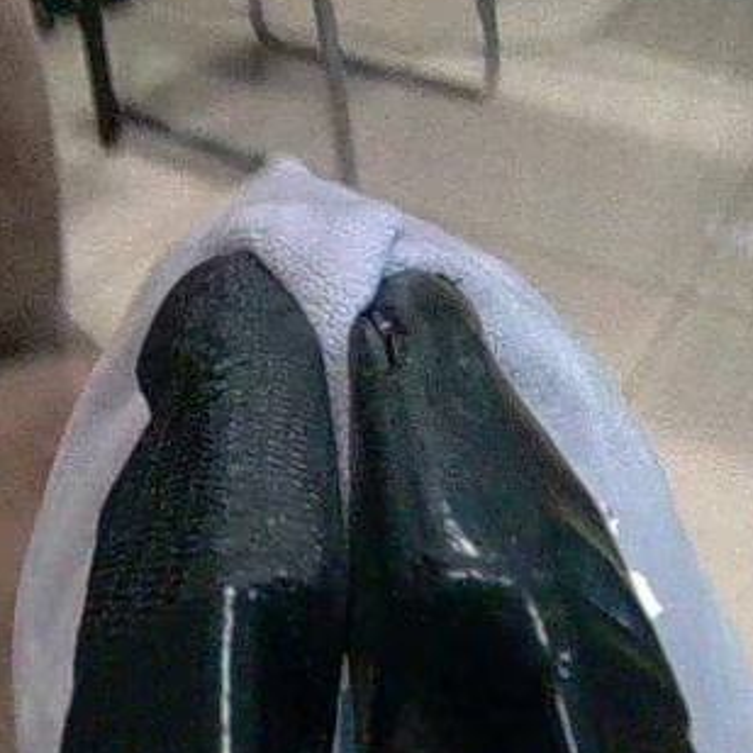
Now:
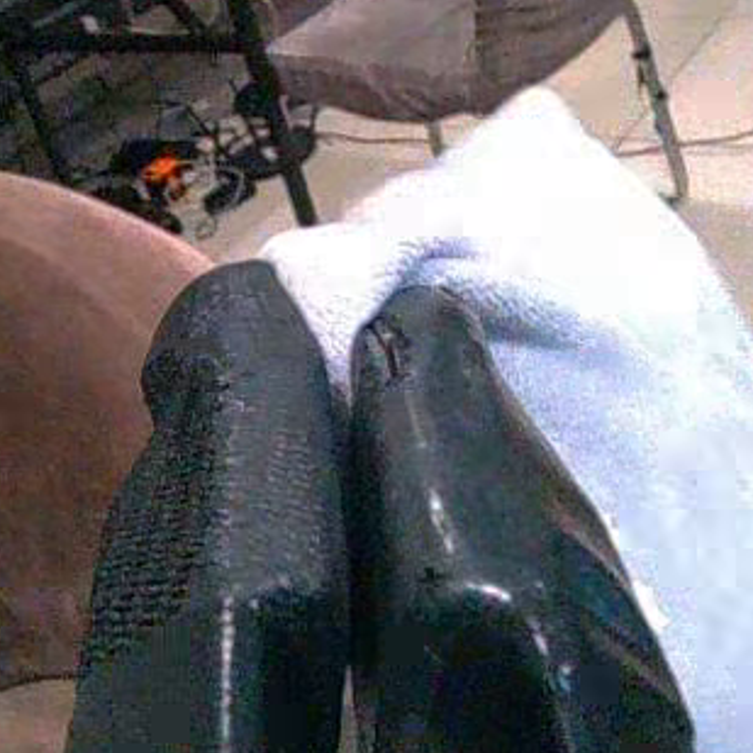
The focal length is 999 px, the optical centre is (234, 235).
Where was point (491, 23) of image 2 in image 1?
out of view
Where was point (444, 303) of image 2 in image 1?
on the gripper
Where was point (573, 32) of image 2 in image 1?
out of view
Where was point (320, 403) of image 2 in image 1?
on the gripper
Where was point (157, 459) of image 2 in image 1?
on the gripper
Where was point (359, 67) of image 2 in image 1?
out of view
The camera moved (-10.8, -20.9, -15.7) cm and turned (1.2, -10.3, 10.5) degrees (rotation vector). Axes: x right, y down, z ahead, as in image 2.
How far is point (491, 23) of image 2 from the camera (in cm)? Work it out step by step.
Same point in image 1: out of view, so can't triangulate
Depth ≈ 115.6 cm
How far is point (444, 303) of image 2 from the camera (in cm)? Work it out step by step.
Same point in image 1: it moves with the camera, so can't triangulate
Depth ≈ 9.0 cm
